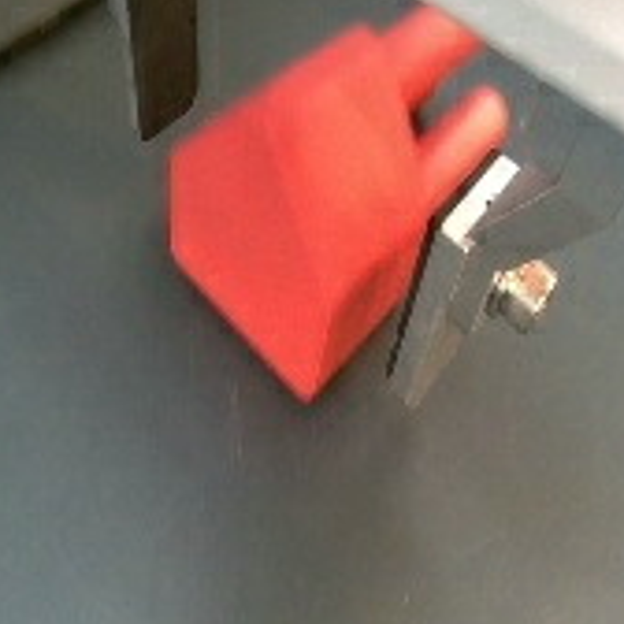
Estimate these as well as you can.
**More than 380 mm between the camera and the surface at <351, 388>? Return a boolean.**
False

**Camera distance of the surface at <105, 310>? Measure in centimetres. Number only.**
15.5

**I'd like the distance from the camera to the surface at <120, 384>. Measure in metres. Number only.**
0.144

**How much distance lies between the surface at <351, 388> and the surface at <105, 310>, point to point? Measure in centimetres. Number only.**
6.8

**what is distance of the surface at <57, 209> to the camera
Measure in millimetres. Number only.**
171

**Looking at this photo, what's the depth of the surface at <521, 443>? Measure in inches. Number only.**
6.0

